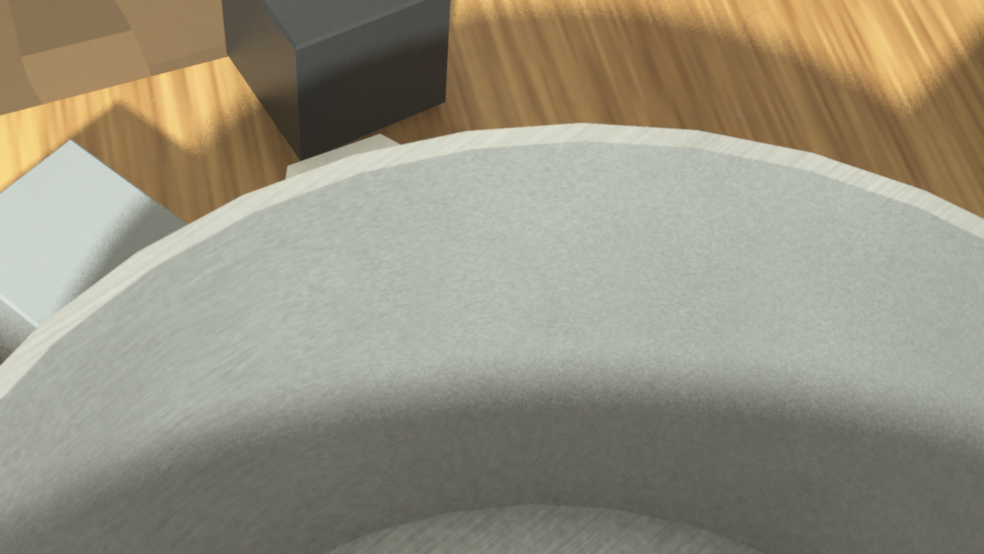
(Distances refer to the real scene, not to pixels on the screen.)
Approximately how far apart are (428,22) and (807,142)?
0.265ft

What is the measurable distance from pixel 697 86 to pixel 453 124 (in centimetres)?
5.1

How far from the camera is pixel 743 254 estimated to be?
0.235m

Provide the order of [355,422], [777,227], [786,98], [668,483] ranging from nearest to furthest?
[777,227]
[355,422]
[668,483]
[786,98]

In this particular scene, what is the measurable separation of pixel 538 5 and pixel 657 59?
0.092ft

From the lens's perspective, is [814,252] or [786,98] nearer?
[814,252]

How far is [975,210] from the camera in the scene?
34.1 cm

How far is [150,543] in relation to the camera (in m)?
0.245

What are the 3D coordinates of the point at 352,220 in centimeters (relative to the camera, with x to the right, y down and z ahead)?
(-1.8, -0.7, 22.2)

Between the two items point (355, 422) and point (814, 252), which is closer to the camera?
point (814, 252)

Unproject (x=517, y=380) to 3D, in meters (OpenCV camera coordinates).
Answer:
(0.004, 0.016, 0.262)

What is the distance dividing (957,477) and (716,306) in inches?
1.66

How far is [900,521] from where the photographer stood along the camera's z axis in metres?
0.263

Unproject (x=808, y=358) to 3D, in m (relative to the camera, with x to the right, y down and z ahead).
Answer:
(0.045, 0.012, 0.247)

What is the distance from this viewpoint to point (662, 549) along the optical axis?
289 mm

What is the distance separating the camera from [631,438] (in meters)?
0.275

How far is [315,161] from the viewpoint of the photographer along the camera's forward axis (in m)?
0.317

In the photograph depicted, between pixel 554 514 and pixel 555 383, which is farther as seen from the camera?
pixel 554 514

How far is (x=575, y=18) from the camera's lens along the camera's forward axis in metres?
0.365

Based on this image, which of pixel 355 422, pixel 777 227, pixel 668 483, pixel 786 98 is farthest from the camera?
pixel 786 98

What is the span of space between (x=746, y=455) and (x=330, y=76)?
0.108m

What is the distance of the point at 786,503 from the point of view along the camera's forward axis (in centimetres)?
27.7

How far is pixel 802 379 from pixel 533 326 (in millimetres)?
40
